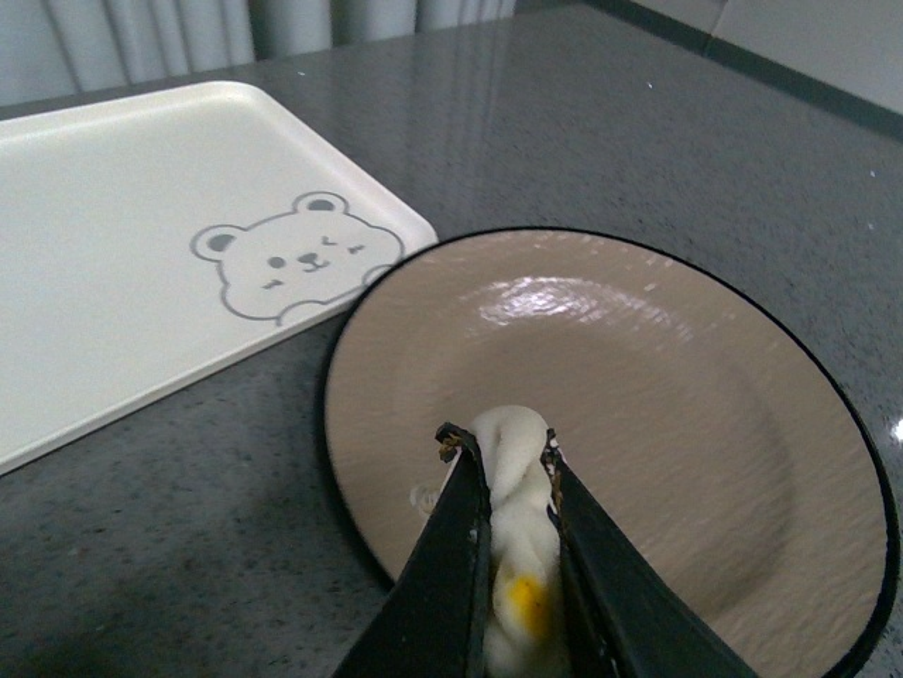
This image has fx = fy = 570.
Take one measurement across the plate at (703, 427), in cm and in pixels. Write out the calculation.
Real span ≈ 21.6 cm
Edges: (331, 360), (892, 512)
Apparent span = √((892 - 331)² + (512 - 360)²) = 581 px
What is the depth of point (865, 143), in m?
0.550
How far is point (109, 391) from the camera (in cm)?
25.3
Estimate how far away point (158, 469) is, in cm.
23.1
